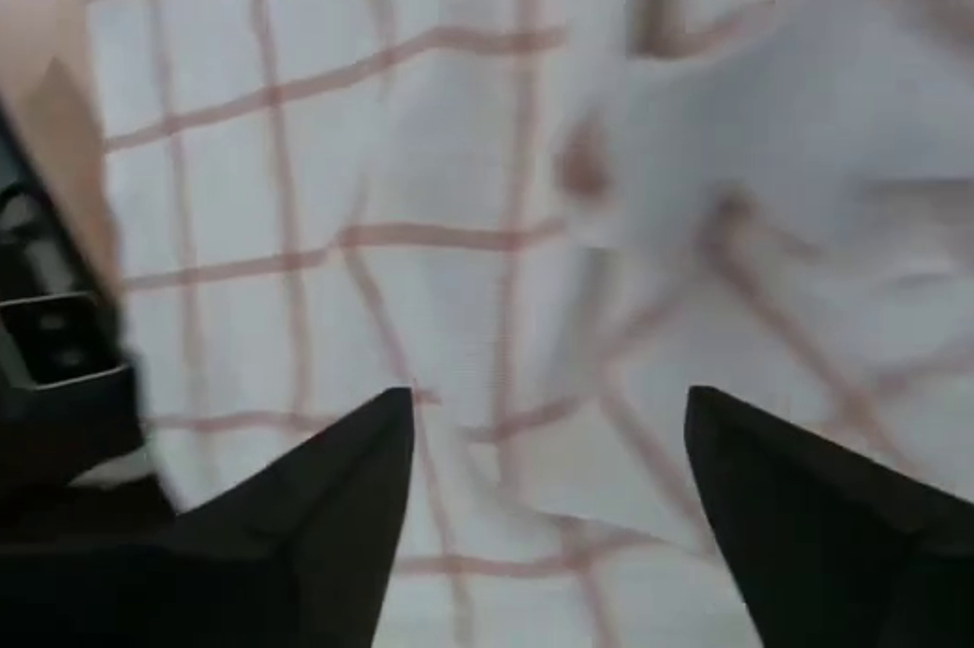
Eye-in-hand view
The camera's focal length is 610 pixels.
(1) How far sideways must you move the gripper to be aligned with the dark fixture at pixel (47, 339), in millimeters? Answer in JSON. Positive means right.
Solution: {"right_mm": -216}
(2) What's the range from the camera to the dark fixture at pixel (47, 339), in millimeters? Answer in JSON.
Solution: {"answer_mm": 270}
